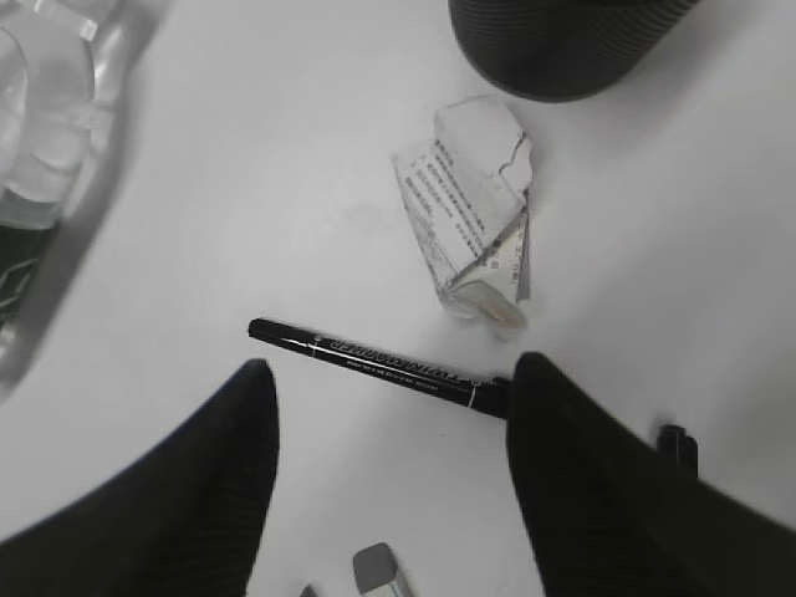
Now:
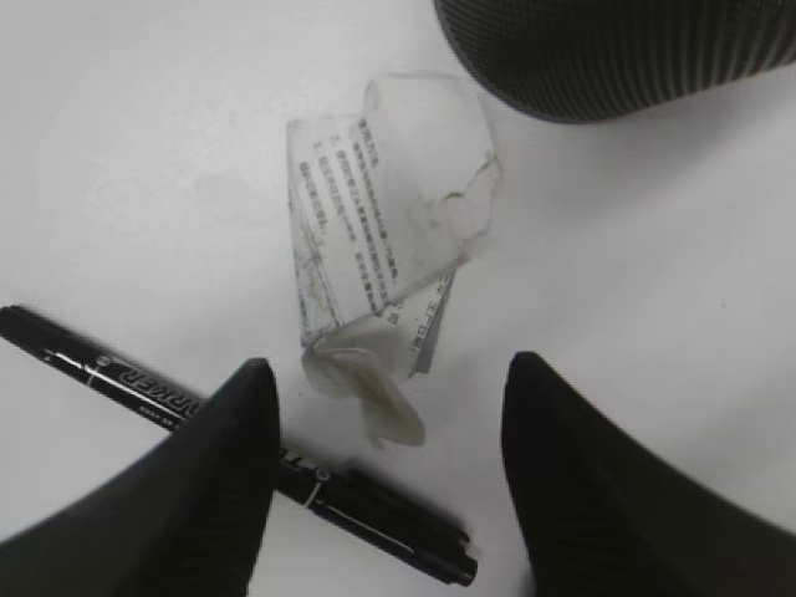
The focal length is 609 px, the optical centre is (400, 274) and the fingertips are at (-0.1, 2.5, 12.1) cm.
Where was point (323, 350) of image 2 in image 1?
[452, 292]
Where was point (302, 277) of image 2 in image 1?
[426, 250]
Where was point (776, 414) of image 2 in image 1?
out of view
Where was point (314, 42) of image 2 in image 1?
[394, 102]
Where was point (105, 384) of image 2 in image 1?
[322, 353]
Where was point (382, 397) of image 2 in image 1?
[500, 318]
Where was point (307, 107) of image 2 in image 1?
[401, 144]
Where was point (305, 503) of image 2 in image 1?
[468, 405]
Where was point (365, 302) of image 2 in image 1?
[469, 253]
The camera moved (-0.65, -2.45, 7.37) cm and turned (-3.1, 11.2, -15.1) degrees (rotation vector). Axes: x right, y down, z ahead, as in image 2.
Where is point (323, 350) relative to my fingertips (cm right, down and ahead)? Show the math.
Same point in image 1: (452, 292)
Lens distortion: small
With the camera's turn undone = (452, 292) rotated by (3.1, -11.2, 15.1) degrees = (332, 257)
Shift in y = 257 − 350 = -93 px
Pixels from centre = 257 − 274 = -17 px
Depth = (focal length × move down − pixels from centre × move ahead) / shift = (609 × (-2.45) − (-17) × 7.37) / (-93) = (-1492.05 − (-125.29)) / (-93) = -1366.76 / (-93) = 14.7 cm
Right of the camera = (x − centre x) × depth / focal length = (323 − 400) × 14.7 / 609 = -1.9 cm
Down from the camera = (y − centre y) × depth / focal length = (350 − 274) × 14.7 / 609 = 1.8 cm
From the fingertips = (right, down, depth) − fingertips = (-1.9, 1.8, 14.7) − (-0.1, 2.5, 12.1) = (-1.8, -0.7, 2.6) cm
Is that point where the fingertips would close? no
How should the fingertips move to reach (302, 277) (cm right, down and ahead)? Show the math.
Same point in image 1: (426, 250)
Lens distortion: small
With the camera's turn undone = (426, 250) rotated by (3.1, -11.2, 15.1) degrees = (317, 209)
Shift in y = 209 − 277 = -68 px
Pixels from centre = 209 − 274 = -65 px
Depth = (focal length × move down − pixels from centre × move ahead) / shift = (609 × (-2.45) − (-65) × 7.37) / (-68) = (-1492.05 − (-479.05)) / (-68) = -1013 / (-68) = 14.9 cm
Right of the camera = (x − centre x) × depth / focal length = (302 − 400) × 14.9 / 609 = -2.4 cm
Down from the camera = (y − centre y) × depth / focal length = (277 − 274) × 14.9 / 609 = 0.1 cm
From the fingertips = (right, down, depth) − fingertips = (-2.4, 0.1, 14.9) − (-0.1, 2.5, 12.1) = (-2.3, -2.4, 2.8) cm
Is that point where the fingertips would close? no
